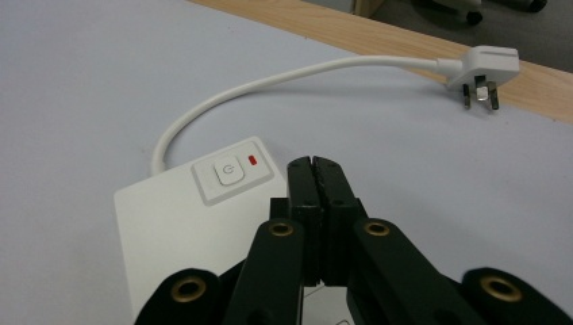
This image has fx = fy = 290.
Need to know if the plug located at (484, 72) is further from the camera than the power button located at (229, 171).
A: Yes
B: No
A
depth from camera for the spot at pixel (454, 148)
A: 318 mm
B: 531 mm
C: 114 mm
D: 191 mm
D
Give me the depth of the spot at pixel (65, 253).
A: 100 mm
B: 39 mm
C: 160 mm
D: 62 mm
C
